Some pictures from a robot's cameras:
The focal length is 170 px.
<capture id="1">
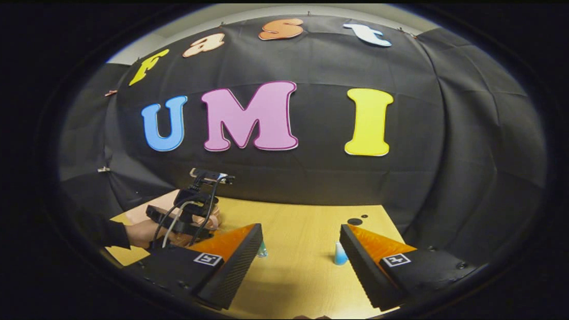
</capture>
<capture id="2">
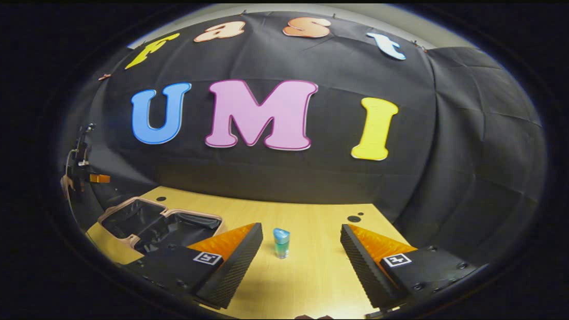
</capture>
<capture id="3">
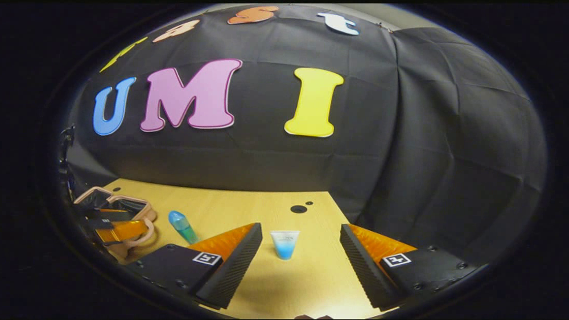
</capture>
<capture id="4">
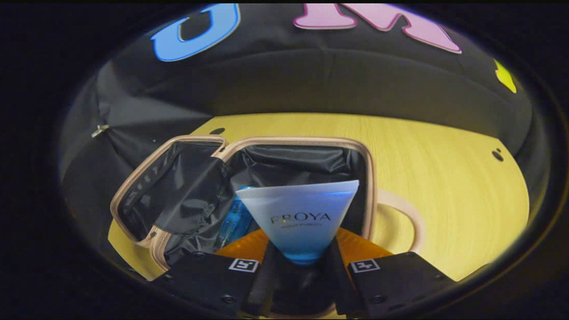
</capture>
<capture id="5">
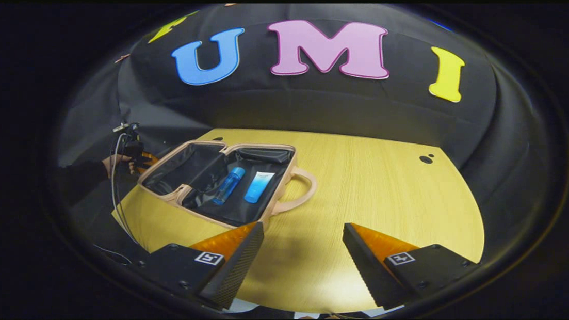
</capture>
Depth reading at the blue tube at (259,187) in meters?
About 0.411 metres from the camera.
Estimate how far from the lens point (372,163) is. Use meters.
Looks like 0.477 metres.
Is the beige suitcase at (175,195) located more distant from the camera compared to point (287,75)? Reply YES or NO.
NO
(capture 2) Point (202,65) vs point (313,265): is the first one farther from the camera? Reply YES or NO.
YES
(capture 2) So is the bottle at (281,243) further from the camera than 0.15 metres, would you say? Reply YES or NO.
YES
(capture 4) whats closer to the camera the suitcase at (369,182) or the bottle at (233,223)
Looks like the suitcase.
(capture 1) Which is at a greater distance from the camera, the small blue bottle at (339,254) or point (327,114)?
point (327,114)
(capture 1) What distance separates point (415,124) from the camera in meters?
Depth: 0.477 metres.
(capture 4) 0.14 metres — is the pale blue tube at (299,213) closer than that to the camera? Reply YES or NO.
YES
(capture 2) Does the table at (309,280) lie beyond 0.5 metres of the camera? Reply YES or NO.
NO
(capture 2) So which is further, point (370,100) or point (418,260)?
Point (370,100), by depth.
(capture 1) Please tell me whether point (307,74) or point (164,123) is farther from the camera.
Point (164,123), it's more distant.
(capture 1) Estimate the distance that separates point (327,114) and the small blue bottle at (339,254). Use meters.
It's about 0.484 metres.
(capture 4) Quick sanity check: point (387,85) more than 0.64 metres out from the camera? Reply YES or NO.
NO
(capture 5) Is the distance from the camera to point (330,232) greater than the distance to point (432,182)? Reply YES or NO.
NO
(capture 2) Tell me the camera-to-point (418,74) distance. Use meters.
0.467 metres or so.
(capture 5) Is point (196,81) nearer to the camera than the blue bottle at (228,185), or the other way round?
The blue bottle at (228,185).
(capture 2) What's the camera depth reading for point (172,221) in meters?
It's roughly 0.436 metres from the lens.
